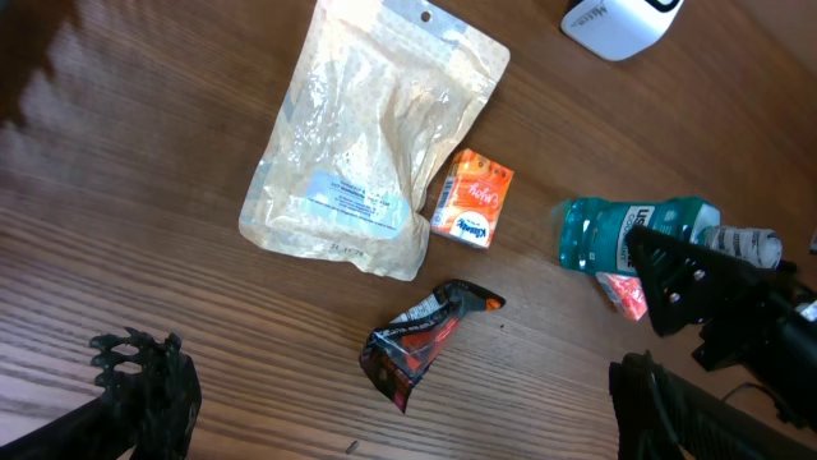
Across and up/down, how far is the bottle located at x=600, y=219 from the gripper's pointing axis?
To center the bottle located at x=600, y=219 on the tool axis, the gripper moves 7.0 in to the right and 3.4 in down.
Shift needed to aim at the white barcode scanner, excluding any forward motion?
Adjust 7.7 in to the right and 3.0 in up.
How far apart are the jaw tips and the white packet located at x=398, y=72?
About 10.9 in.
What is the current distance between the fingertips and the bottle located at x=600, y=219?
My estimate: 13.5 in.
